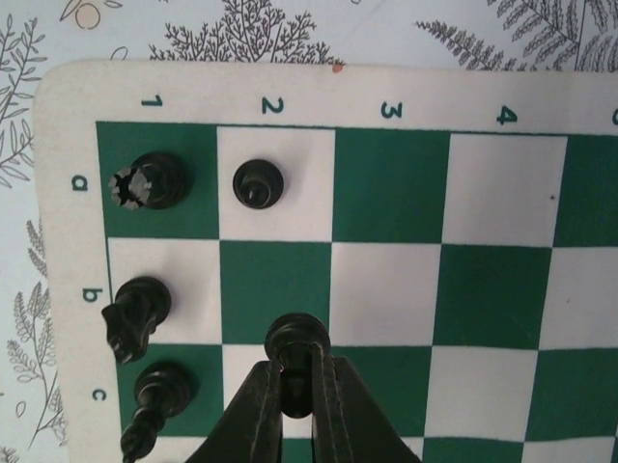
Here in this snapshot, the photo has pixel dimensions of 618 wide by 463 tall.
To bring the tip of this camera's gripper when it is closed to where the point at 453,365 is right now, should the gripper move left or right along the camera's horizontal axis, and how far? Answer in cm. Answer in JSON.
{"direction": "right", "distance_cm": 5.3}

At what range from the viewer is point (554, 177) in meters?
0.138

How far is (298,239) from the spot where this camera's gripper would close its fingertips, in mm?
53

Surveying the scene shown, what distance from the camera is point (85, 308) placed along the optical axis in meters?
0.138

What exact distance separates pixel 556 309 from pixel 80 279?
0.165 meters

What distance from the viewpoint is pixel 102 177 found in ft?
0.428

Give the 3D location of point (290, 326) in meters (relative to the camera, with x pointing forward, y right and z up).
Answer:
(0.105, -0.005, -0.024)

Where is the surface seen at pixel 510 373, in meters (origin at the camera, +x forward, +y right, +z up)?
(0.151, 0.073, -0.052)

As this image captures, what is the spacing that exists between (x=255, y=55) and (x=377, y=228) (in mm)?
67

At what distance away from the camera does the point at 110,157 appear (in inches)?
5.09

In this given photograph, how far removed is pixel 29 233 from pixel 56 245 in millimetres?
10

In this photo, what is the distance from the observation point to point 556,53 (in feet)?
0.435

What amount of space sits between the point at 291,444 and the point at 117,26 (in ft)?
0.502

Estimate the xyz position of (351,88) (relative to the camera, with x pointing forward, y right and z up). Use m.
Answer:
(0.130, 0.013, 0.045)

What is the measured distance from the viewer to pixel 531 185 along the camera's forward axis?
0.138 m

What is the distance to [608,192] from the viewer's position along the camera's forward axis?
0.140 meters

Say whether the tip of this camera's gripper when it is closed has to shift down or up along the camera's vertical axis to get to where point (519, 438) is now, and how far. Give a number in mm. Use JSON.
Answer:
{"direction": "down", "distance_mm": 43}

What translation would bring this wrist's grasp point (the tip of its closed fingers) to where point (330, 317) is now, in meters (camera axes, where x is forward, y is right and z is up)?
(0.049, 0.009, 0.005)

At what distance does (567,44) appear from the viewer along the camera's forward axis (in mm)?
132

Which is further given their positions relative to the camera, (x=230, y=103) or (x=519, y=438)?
(x=519, y=438)

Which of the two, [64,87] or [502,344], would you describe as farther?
[502,344]

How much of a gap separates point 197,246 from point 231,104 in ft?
0.154

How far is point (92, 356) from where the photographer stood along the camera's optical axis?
141 millimetres

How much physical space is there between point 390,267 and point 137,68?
0.337 ft
